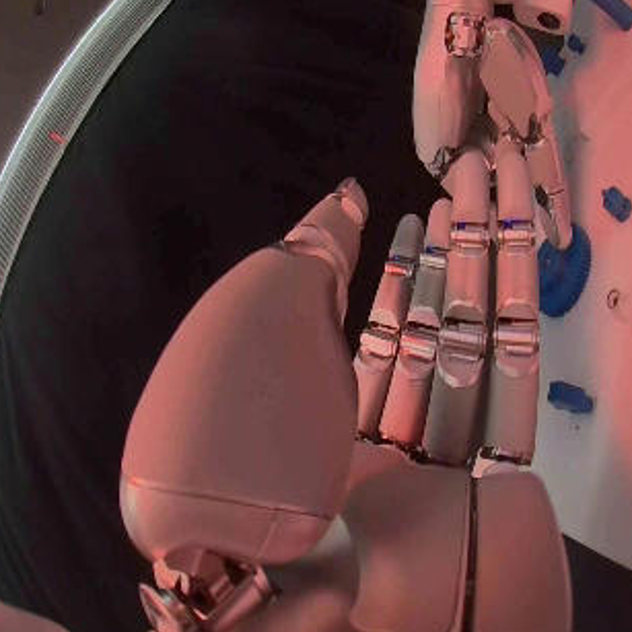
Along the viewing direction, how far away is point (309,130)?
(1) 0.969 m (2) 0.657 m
2
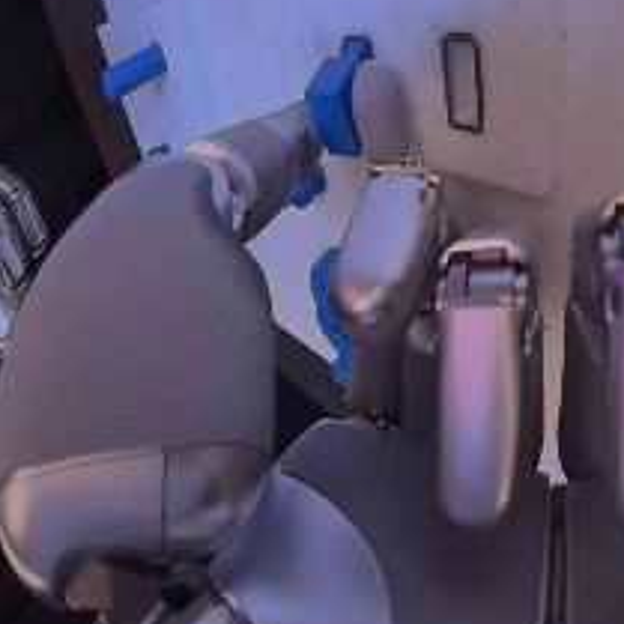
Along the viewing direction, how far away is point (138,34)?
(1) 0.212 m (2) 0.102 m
1
